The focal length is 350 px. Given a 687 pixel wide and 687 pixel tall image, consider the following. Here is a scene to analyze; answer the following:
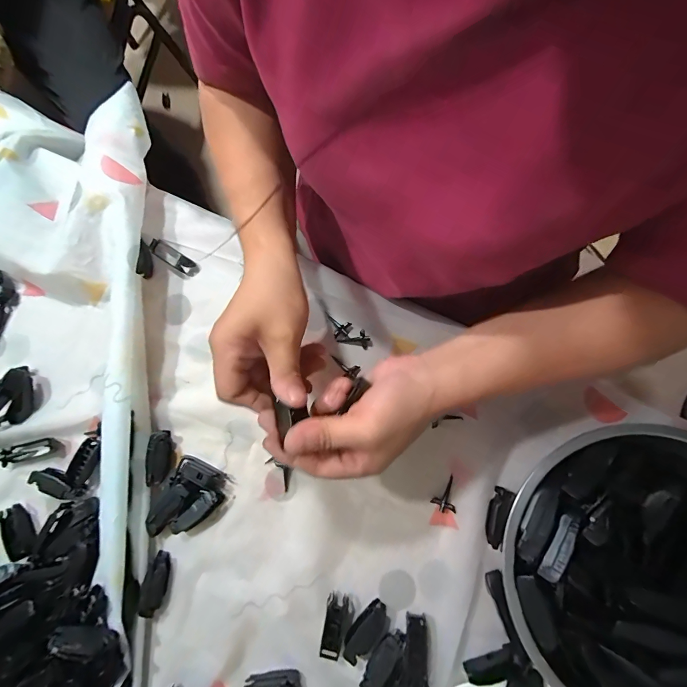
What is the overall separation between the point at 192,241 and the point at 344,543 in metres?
0.33

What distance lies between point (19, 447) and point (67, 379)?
77mm

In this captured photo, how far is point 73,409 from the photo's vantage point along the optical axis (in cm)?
34.6

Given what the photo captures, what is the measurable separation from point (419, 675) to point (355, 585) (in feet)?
0.26

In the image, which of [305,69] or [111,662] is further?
[111,662]

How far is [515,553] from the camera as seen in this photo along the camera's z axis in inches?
10.03

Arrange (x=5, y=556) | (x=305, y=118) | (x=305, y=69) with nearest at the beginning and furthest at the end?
(x=305, y=69) → (x=305, y=118) → (x=5, y=556)

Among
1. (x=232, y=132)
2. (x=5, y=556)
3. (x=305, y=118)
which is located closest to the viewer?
(x=305, y=118)

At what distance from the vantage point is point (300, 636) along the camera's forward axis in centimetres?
29.8

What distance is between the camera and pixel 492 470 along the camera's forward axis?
1.033 feet

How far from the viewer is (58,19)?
55.4 centimetres

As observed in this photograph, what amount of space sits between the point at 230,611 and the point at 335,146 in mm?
379

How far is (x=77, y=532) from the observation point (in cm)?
32.0

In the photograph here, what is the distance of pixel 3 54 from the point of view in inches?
19.72

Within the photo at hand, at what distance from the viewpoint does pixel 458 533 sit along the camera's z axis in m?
0.31

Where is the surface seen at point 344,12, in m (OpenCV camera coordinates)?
(0.001, -0.152, 0.162)

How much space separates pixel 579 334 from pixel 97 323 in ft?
1.42

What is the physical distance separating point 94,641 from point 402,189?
420mm

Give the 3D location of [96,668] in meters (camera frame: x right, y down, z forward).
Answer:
(-0.201, 0.264, 0.285)

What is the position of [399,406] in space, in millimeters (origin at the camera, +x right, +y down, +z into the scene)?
(36, 40, 224)

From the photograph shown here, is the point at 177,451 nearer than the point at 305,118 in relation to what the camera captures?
No

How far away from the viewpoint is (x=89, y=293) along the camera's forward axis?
1.161 ft
